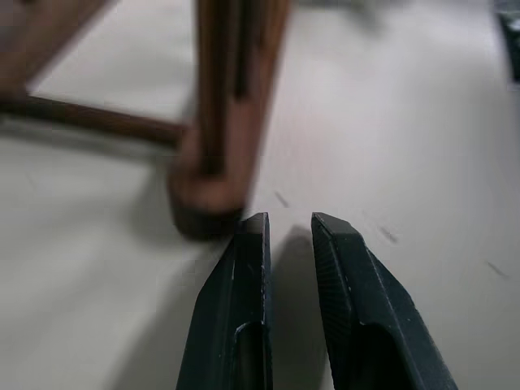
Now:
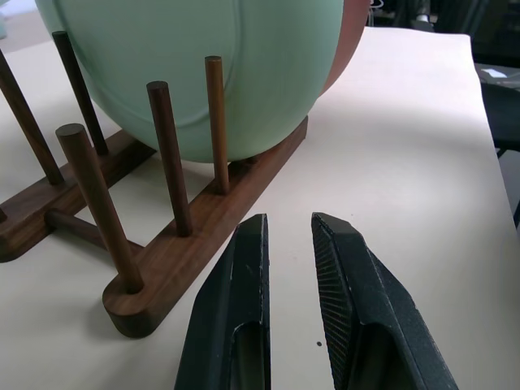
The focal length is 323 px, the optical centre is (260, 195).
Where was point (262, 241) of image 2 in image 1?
on the gripper
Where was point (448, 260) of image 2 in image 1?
[447, 124]
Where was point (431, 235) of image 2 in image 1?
[428, 97]
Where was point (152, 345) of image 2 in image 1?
[65, 193]
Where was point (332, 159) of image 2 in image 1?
[316, 11]
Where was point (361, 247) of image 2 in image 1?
on the gripper
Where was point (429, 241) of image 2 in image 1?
[426, 104]
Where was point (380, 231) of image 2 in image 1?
[371, 89]
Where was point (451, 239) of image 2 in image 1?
[451, 104]
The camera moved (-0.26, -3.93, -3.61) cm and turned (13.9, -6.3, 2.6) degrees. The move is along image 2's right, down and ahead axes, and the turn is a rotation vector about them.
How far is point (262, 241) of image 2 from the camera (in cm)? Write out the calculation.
Same point in image 1: it moves with the camera, so can't triangulate
Depth by eye: about 7.8 cm
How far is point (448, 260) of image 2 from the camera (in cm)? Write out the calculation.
Same point in image 1: (447, 124)
Lens distortion: small
With the camera's turn undone = (447, 124) rotated by (-13.9, 6.3, -2.6) degrees = (490, 192)
Parallax in y = 192 - 260 = -68 px
Pixels from centre = 192 - 195 = -3 px
Depth = (focal length * move down - pixels from centre * move ahead) / parallax = (323 * (-3.93) - (-3) * (-3.61)) / (-68) = (-1269.39 - 10.83) / (-68) = -1280.22 / (-68) = 18.8 cm
